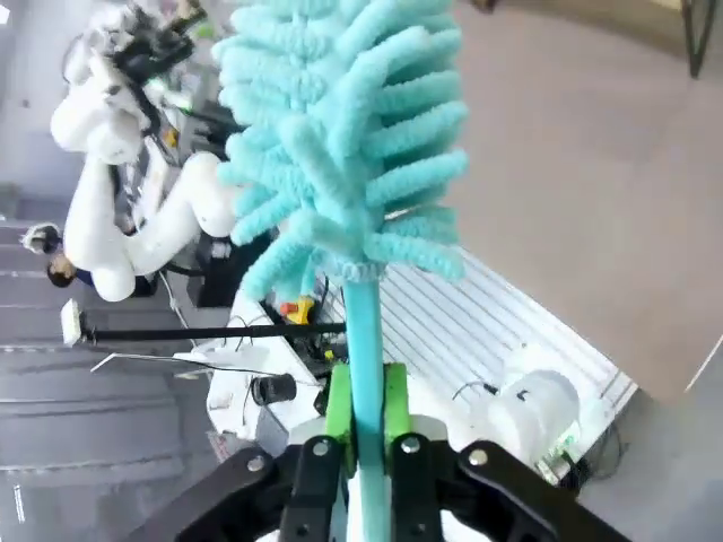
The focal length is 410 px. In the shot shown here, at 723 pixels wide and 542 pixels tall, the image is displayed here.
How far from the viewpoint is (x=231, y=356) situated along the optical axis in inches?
44.16

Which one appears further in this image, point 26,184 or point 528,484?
point 26,184

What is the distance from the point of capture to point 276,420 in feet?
3.724

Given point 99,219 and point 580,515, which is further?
point 99,219

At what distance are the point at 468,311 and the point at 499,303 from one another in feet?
0.257

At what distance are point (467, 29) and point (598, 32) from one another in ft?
0.862

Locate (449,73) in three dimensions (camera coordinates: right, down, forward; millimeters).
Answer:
(20, -48, 86)

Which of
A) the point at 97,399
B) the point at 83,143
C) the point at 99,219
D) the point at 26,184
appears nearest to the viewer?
the point at 83,143

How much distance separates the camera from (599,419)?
1.994 feet

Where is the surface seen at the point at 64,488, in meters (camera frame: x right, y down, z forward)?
(-2.629, 1.862, 2.584)

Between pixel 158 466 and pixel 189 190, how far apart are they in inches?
134.59

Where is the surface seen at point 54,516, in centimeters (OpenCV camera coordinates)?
(-264.8, 205.7, 235.1)

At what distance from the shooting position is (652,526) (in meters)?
1.047

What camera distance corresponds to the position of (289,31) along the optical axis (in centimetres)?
8.3

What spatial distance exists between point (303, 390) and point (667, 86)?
1.046m

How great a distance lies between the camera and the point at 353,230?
0.093 metres

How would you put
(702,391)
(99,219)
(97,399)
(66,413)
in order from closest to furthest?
(99,219), (702,391), (66,413), (97,399)

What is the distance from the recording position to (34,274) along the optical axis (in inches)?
143.01

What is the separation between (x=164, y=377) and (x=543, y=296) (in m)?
4.132

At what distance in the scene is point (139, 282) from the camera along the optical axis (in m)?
2.719

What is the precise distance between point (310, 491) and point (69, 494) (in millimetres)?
4036

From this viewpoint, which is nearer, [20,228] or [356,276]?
[356,276]

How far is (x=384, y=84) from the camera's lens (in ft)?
0.282
